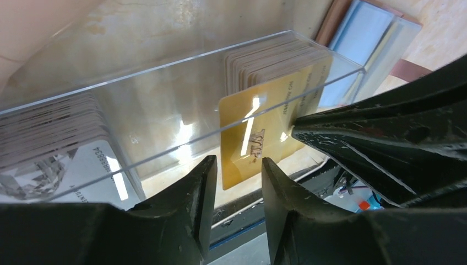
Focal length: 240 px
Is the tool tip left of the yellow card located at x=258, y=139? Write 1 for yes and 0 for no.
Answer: 1
